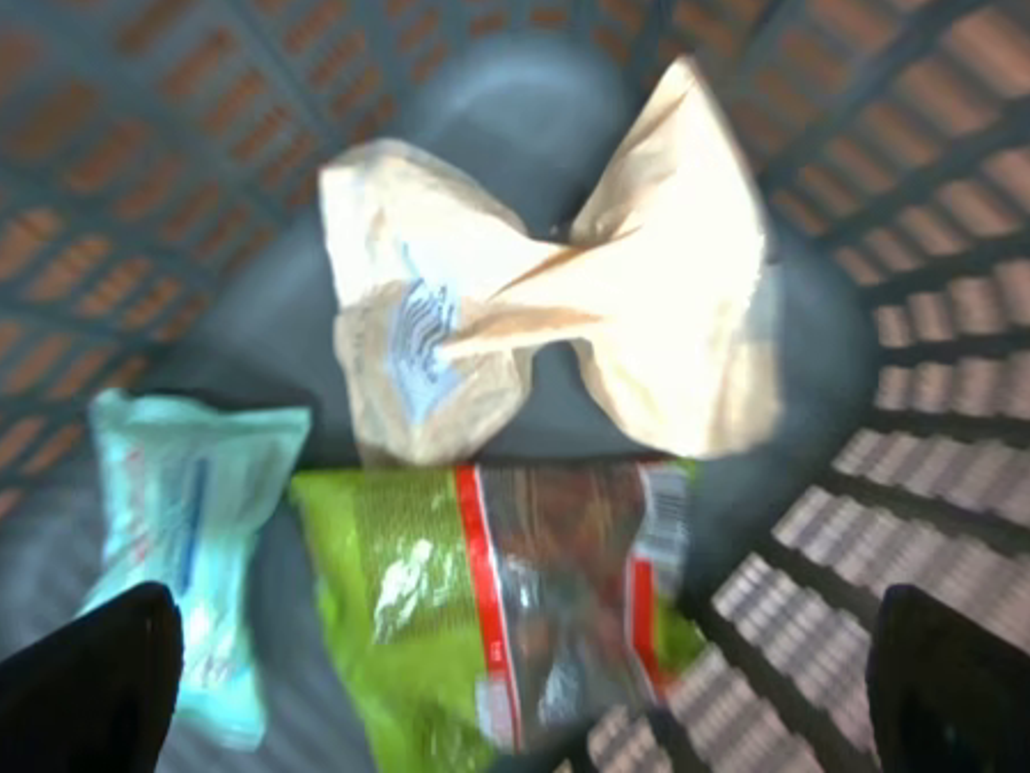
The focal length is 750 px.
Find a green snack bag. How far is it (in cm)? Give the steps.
Position in the image: (498, 567)
Opposite edges: (324, 623), (670, 610)
Apparent span = sqrt((670 - 324)^2 + (623 - 610)^2) = 346 px
True span ≈ 13.2 cm
Depth = focal length * true span / apparent span = 750 * 13.2 / 346 = 28.6 cm
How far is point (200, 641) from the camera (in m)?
0.272
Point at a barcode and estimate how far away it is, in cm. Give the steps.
Position in the image: (661, 540)
Opposite edges: (658, 565), (670, 467)
Apparent span = sqrt((670 - 658)^2 + (565 - 467)^2) = 99 px
True span ≈ 3.8 cm
Depth = focal length * true span / apparent span = 750 * 3.8 / 99 = 28.8 cm
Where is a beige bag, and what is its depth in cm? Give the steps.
Position in the image: (636, 292)
Opposite edges: (338, 291), (765, 252)
Apparent span = sqrt((765 - 338)^2 + (291 - 252)^2) = 429 px
True span ≈ 16.5 cm
Depth = focal length * true span / apparent span = 750 * 16.5 / 429 = 28.8 cm
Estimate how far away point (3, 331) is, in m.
0.215
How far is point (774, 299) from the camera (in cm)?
30.2
